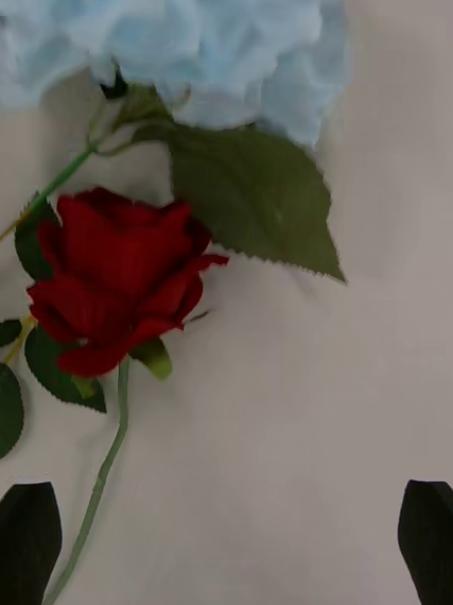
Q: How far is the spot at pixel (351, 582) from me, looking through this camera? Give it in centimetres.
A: Around 23.1 centimetres.
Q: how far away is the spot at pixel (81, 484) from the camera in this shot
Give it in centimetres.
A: 23.8 centimetres or so.
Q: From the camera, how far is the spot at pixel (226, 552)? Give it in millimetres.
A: Roughly 235 millimetres.
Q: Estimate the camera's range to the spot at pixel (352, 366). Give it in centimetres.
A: 21.9 centimetres, roughly.
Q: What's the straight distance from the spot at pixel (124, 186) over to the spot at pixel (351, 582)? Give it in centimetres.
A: Approximately 24.7 centimetres.
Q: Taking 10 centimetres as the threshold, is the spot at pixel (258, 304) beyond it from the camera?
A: yes
